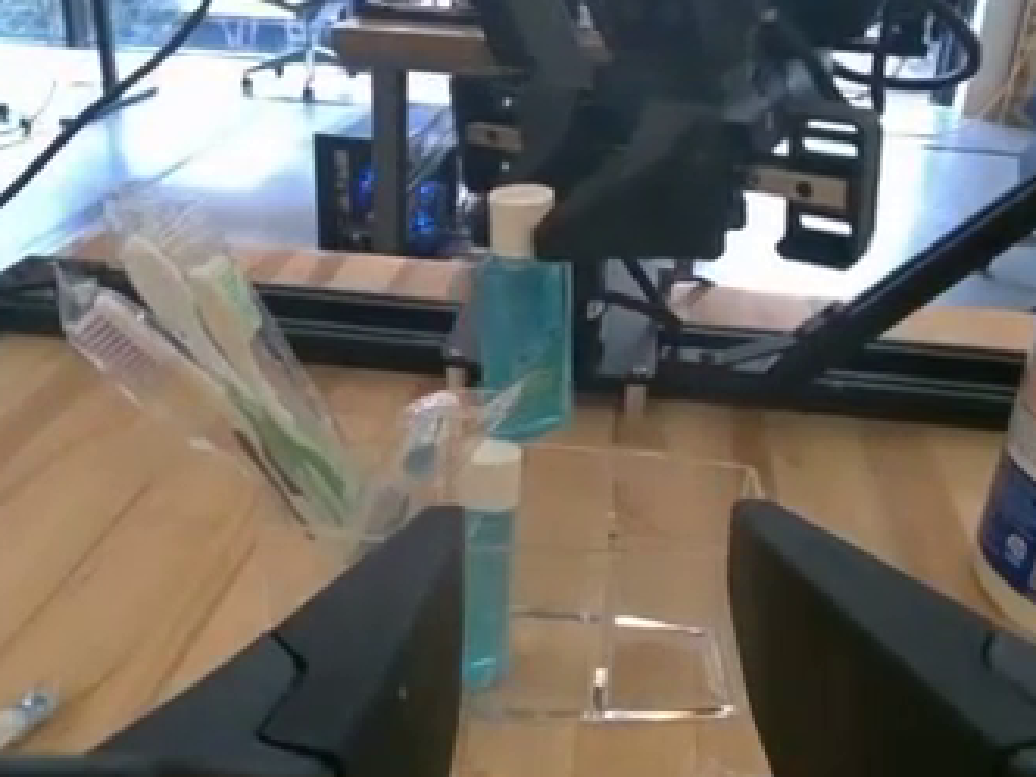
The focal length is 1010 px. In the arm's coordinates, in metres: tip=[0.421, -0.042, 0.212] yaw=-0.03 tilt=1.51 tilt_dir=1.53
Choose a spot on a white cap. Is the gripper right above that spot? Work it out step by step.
White cap: at (519, 204)
Going straight down, the gripper lands: below the picture
Gap right in the picture: about -0.006 m
Gap up in the picture: about 0.250 m
Picture right, in the arm's axes = (cos(yaw), sin(yaw)) = (cos(-0.03), sin(-0.03)) = (1.000, -0.030)
Picture up, in the arm's axes = (-sin(yaw), cos(yaw)) = (0.030, 1.000)
Move = gap right * picture right + gap up * picture up = -0.006 * (1.000, -0.030) + 0.250 * (0.030, 1.000) = (0.001, 0.250) m
Target = tip + move = (0.421, -0.042) + (0.001, 0.250) = (0.422, 0.208) m
Distance to move = sqrt(0.001^2 + 0.250^2) = 0.250 m
Lined up (within 0.02 m)? 0.250 >= 0.02, so no
